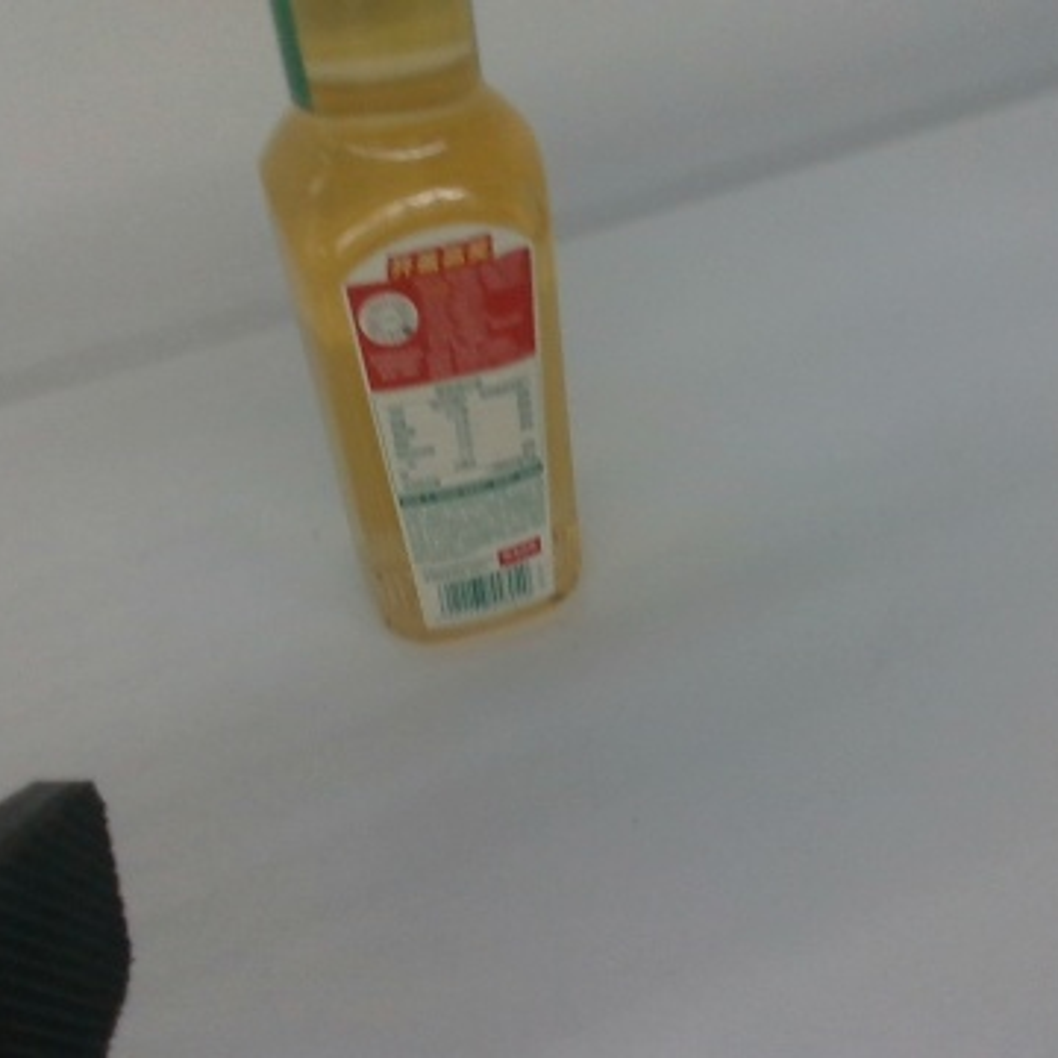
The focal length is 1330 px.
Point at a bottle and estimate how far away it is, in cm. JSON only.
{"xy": [401, 160], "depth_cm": 28.3}
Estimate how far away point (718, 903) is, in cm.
30.9
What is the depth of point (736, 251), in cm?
51.0
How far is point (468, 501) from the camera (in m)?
0.336
